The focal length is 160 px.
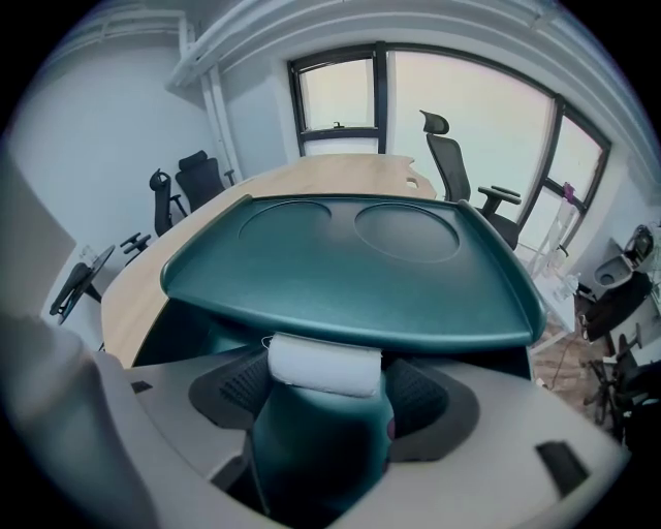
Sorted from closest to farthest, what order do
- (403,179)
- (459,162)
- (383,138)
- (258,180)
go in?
(403,179) → (258,180) → (459,162) → (383,138)

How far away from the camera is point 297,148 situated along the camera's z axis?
149.0 centimetres

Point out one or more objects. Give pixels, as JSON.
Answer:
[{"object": "white band", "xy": [322, 365]}]

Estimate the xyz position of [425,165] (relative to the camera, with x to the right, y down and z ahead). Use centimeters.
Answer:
(93.2, -100.4, 124.0)

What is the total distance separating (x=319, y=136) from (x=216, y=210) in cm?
161.2

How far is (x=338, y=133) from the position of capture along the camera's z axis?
1.304 meters

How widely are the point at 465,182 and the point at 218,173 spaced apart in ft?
7.998

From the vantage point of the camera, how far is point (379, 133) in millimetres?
1164

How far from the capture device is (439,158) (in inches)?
29.76

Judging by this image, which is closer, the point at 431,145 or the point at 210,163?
the point at 431,145

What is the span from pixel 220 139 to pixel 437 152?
2.079 m

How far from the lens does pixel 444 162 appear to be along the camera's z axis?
0.778m

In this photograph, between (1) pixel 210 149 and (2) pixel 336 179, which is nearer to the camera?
(2) pixel 336 179

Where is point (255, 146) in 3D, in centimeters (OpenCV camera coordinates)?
(-84.6, -135.4, 137.8)

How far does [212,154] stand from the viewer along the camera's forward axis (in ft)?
4.447

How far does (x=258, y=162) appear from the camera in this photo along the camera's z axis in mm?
1521

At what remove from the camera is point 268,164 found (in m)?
1.511

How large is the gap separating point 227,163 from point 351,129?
56.33 inches
